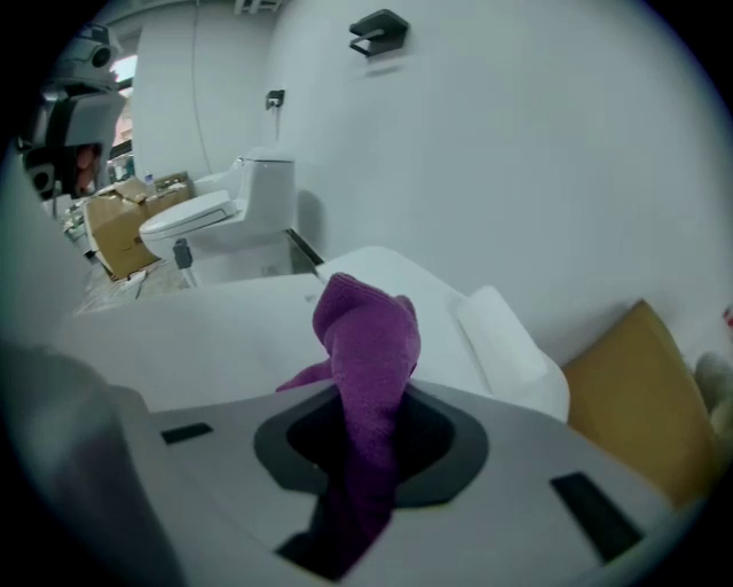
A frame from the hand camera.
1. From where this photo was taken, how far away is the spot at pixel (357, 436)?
68 mm
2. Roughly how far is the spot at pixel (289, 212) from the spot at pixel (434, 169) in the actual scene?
604 mm
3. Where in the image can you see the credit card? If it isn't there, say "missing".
missing
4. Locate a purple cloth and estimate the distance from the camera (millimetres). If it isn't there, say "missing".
(365, 345), 85 mm
